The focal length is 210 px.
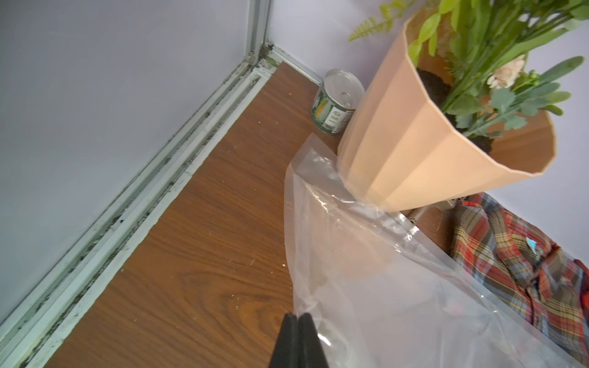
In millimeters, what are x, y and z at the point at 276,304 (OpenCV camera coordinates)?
(-22, 128, 256)

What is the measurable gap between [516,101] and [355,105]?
0.180 meters

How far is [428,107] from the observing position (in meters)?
0.167

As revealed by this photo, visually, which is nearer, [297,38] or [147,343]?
[147,343]

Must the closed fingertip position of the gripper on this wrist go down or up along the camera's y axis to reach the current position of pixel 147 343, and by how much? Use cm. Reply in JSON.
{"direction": "down", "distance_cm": 9.0}

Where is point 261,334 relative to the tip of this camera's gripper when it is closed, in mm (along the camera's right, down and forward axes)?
(-39, 102, 145)

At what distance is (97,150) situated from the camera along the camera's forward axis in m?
0.212

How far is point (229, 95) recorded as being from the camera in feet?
1.146

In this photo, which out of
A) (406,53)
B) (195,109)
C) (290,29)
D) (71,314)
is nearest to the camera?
(406,53)

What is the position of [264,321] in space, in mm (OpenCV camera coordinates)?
(-35, 142, 246)

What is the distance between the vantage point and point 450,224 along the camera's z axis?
37.9cm

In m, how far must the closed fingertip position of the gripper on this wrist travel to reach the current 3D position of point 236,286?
0.177

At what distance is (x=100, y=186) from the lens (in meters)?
0.235

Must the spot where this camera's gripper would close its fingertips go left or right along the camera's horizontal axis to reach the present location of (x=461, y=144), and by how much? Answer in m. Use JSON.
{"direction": "right", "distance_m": 0.135}

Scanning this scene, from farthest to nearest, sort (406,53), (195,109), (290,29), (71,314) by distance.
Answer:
(290,29)
(195,109)
(71,314)
(406,53)

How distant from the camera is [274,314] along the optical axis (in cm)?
25.2

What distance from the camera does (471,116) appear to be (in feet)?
0.769

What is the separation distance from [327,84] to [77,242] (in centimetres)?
38.3

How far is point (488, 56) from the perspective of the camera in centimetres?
17.7

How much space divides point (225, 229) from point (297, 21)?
0.347 m

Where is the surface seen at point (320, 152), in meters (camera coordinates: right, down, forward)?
(0.044, -0.065, 0.345)

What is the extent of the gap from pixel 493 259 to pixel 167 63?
0.546 m

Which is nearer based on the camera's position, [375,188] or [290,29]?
[375,188]

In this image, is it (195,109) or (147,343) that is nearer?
(147,343)

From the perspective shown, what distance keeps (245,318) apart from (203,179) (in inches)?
6.79

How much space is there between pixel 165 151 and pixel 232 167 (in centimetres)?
9.5

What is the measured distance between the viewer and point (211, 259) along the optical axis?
25.0 centimetres
